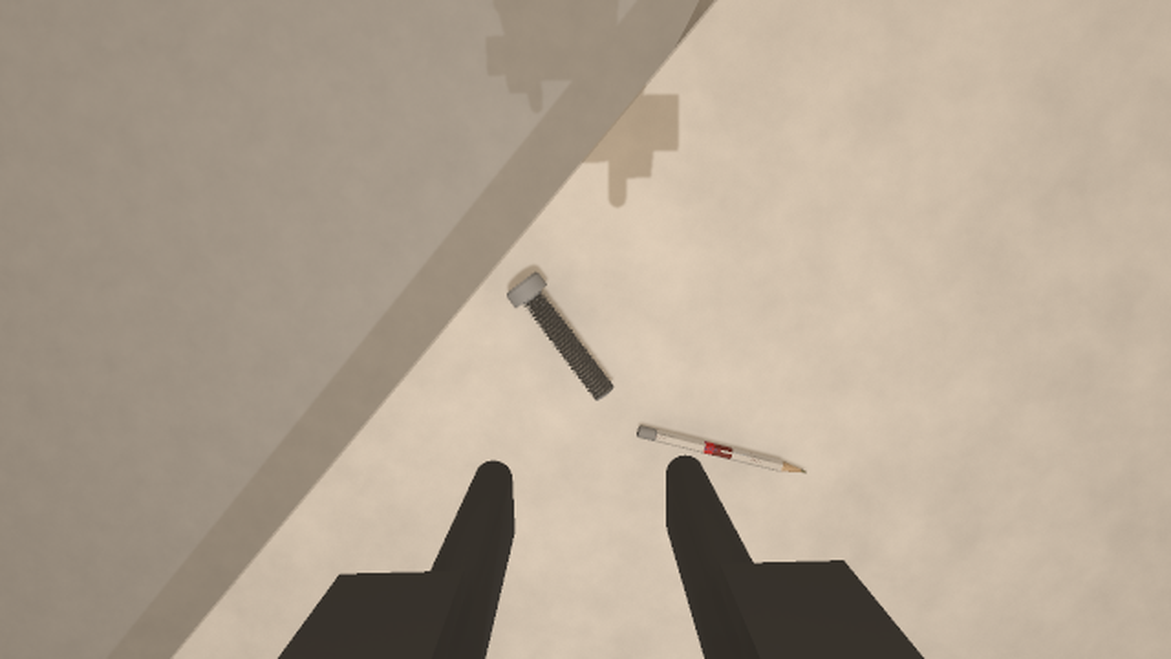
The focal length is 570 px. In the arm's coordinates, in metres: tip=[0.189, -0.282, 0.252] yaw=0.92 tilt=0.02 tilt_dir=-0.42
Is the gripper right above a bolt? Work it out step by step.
Bolt: pixel (560, 335)
Where the gripper would land: (583, 315)
Error right in the image ~ -0.018 m
Error up in the image ~ -0.013 m
Image right, in the arm's axes = (cos(yaw), sin(yaw)) = (cos(0.92), sin(0.92)) = (0.606, 0.796)
Image up, in the arm's axes = (-sin(yaw), cos(yaw)) = (-0.796, 0.606)
Move = error right * image right + error up * image up = -0.018 * (0.606, 0.796) + (-0.013) * (-0.796, 0.606) = (-0.001, -0.022) m
New position = tip + move = (0.189, -0.282) + (-0.001, -0.022) = (0.188, -0.304) m
Distance to move = sqrt((-0.001)**2 + (-0.022)**2) = 0.022 m
Lined up (within 0.02 m)? 0.022 >= 0.02, so no
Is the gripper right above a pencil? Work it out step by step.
Pencil: pixel (716, 449)
Where the gripper would land: (583, 315)
Error right in the image ~ 0.106 m
Error up in the image ~ -0.113 m
Image right, in the arm's axes = (cos(yaw), sin(yaw)) = (cos(0.92), sin(0.92)) = (0.606, 0.796)
Image up, in the arm's axes = (-sin(yaw), cos(yaw)) = (-0.796, 0.606)
Move = error right * image right + error up * image up = 0.106 * (0.606, 0.796) + (-0.113) * (-0.796, 0.606) = (0.154, 0.016) m
New position = tip + move = (0.189, -0.282) + (0.154, 0.016) = (0.343, -0.266) m
Distance to move = sqrt(0.154**2 + 0.016**2) = 0.155 m
Lined up (within 0.02 m)? 0.155 >= 0.02, so no
